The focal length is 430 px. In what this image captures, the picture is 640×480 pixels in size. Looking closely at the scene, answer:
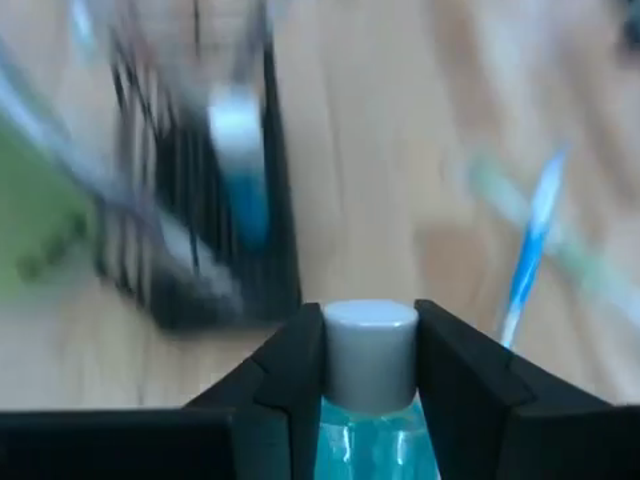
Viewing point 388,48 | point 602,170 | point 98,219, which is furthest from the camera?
point 388,48

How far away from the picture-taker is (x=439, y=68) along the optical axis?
0.343 metres

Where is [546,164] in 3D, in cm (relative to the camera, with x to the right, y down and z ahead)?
(16.4, -5.5, 30.8)

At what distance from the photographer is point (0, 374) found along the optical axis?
0.236 meters

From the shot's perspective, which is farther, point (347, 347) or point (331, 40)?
point (331, 40)

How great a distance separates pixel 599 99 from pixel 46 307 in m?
0.420

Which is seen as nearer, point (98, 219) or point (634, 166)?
point (98, 219)

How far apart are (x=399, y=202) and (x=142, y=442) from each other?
0.268 m

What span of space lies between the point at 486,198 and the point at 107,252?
24.8cm

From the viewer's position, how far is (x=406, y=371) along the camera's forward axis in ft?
0.300

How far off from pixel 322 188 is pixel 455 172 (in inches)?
3.76

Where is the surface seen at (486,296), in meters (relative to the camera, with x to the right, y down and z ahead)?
(0.103, 0.035, 0.265)

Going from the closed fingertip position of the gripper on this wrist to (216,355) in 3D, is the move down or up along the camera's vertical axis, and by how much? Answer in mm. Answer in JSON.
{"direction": "down", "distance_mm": 45}

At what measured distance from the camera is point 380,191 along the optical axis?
0.294m

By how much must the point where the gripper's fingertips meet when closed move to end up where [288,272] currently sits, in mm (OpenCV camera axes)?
(-31, -1, 139)

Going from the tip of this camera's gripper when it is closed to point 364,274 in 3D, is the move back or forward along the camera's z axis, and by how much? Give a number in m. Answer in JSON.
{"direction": "forward", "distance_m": 0.159}

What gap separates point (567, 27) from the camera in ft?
1.216

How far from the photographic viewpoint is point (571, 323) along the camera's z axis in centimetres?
26.0

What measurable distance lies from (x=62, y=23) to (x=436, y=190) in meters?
0.320

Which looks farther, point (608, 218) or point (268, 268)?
point (608, 218)

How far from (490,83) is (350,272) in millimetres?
199

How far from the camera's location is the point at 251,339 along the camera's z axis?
249 mm

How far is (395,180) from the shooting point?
29.7 centimetres

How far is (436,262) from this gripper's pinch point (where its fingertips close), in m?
0.176

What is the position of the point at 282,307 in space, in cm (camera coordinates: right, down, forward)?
(-2.1, 3.7, 24.0)

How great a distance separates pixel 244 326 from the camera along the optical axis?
0.786 feet

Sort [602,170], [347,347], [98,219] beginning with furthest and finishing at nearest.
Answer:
[602,170] > [98,219] > [347,347]
